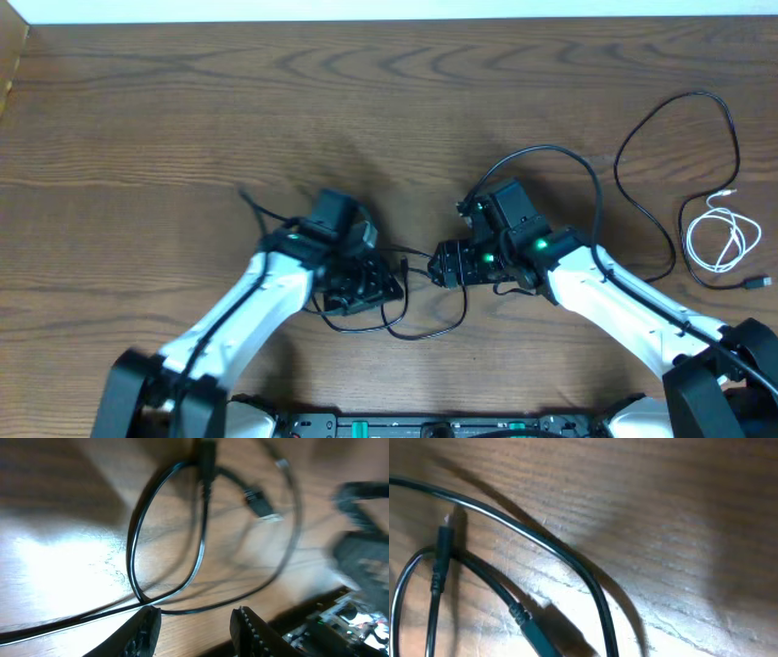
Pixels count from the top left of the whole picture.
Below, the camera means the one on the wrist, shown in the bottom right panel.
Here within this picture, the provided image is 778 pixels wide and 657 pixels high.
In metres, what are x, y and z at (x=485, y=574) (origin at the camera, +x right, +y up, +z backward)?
(-0.044, -0.012, -0.152)

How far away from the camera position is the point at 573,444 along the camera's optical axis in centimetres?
13.2

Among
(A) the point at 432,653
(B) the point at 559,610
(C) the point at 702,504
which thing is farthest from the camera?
(A) the point at 432,653

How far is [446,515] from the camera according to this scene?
0.513 ft

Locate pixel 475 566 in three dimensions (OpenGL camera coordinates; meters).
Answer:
(-0.049, -0.009, -0.153)

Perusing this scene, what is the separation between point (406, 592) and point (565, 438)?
11.6 cm

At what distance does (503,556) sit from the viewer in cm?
14.9

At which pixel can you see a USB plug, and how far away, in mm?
(544, 644), 136 mm

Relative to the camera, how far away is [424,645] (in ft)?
0.569

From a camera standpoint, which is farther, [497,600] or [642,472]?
[497,600]

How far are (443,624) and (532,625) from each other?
5.7cm

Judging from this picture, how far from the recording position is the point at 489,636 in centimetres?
15.7

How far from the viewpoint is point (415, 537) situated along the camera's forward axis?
0.165 m

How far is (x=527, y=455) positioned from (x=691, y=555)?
0.234ft

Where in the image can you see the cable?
[607, 644]

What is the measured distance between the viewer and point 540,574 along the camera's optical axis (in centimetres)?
14.4

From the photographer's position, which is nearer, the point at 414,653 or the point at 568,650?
the point at 568,650

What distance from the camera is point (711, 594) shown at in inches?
4.84
